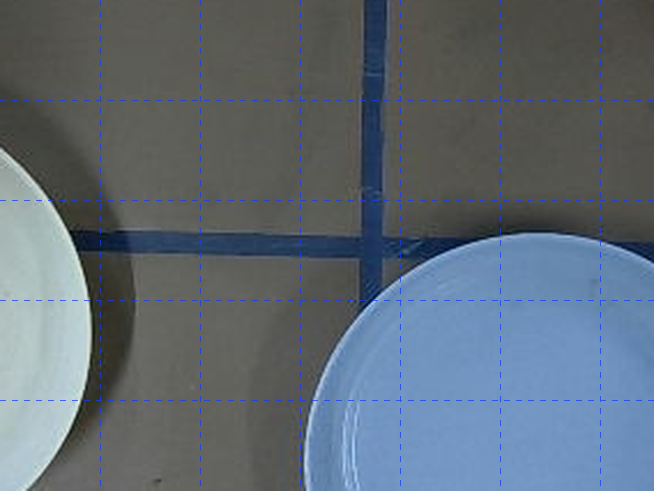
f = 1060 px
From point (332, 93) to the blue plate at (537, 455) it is 19 cm.
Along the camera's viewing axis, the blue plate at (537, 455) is 49 cm out.
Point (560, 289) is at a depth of 48 cm.
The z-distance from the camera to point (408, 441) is 49 cm.
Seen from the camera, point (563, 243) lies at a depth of 47 cm.
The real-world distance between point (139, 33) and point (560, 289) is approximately 22 cm.
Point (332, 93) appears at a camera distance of 48 cm.
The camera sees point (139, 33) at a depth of 48 cm.
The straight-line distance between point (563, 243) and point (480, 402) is 8 cm.
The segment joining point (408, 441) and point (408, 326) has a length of 5 cm.
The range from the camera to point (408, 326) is 48 cm.
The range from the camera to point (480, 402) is 49 cm.
